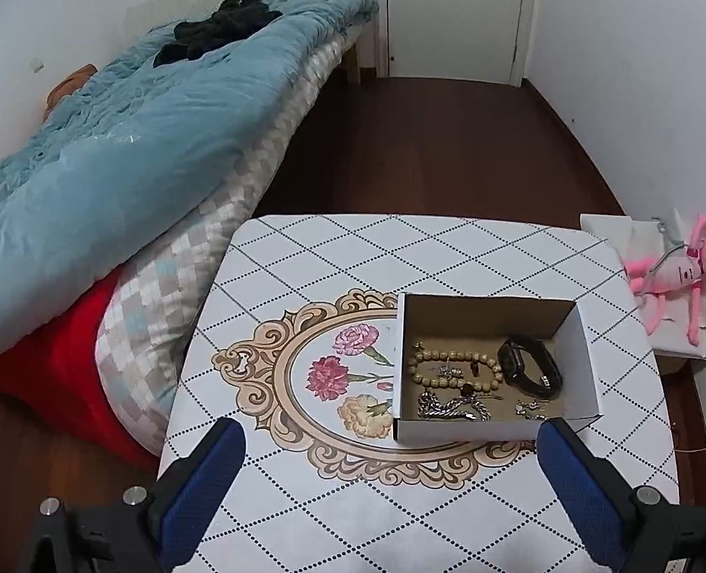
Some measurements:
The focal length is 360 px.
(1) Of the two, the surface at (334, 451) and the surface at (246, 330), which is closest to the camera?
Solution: the surface at (334, 451)
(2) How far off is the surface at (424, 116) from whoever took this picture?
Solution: 62.3 in
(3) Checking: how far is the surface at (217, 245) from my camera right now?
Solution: 19.8 in
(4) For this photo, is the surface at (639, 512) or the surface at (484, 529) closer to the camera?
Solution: the surface at (639, 512)
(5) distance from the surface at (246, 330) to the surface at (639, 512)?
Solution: 15.3 in
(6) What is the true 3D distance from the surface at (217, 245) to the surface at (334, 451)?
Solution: 13.7 in
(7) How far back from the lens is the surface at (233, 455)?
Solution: 3.8 in
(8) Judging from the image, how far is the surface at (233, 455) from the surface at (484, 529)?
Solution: 10.2 in
